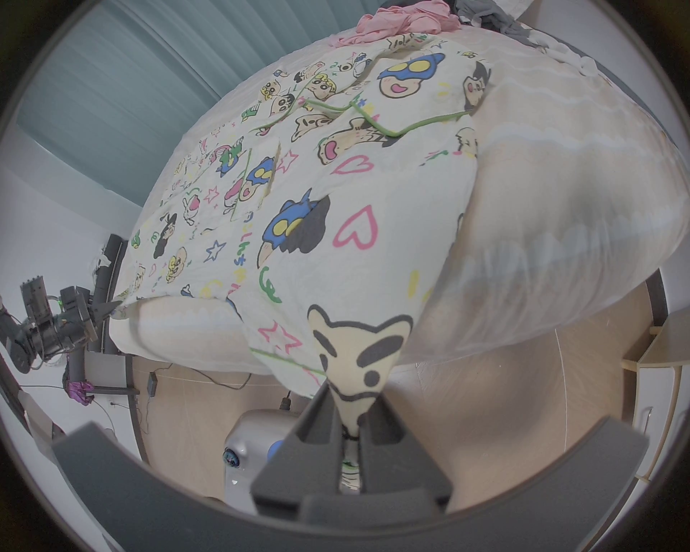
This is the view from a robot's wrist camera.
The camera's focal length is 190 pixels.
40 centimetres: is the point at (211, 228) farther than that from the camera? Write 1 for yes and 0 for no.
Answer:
0
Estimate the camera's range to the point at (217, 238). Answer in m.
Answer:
Maybe 0.146 metres.
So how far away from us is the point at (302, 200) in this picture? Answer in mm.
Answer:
Roughly 105 millimetres.
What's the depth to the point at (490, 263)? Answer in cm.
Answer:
Its depth is about 7.2 centimetres.
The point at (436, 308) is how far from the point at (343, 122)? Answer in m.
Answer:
About 0.145 metres.
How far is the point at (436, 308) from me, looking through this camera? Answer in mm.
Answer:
The camera is 83 millimetres from the point at (436, 308).
